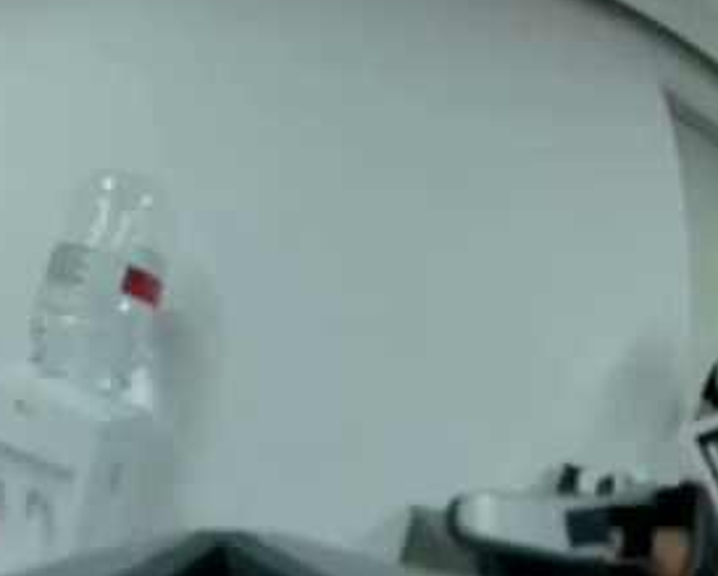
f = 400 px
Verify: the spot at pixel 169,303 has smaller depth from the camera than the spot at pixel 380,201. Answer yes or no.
Yes
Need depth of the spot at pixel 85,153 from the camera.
Roughly 94.9 cm
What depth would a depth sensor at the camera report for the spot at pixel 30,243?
Roughly 85.7 cm
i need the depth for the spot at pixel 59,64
Roughly 99.7 cm
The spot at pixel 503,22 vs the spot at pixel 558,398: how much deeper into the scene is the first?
Roughly 20.4 cm
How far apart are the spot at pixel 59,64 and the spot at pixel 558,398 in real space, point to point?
Roughly 184.9 cm
